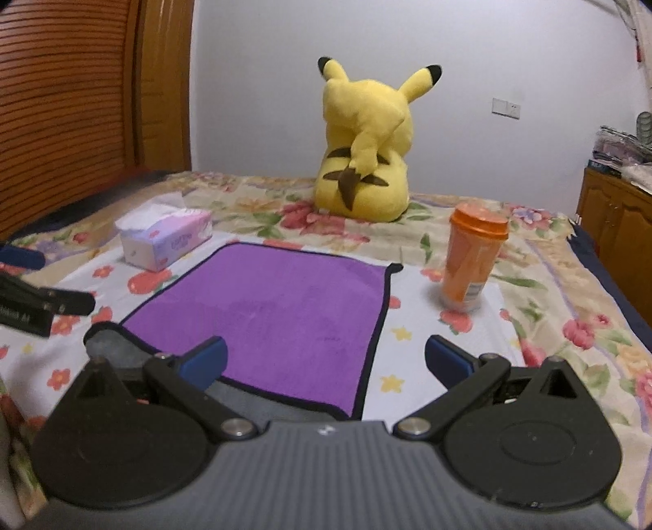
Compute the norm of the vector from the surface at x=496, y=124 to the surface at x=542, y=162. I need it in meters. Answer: 0.348 m
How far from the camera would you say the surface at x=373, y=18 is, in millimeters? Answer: 1202 mm
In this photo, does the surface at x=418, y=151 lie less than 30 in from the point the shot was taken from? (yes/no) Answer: No
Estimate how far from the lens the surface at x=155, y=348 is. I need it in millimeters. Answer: 266 mm
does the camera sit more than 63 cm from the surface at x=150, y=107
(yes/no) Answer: Yes
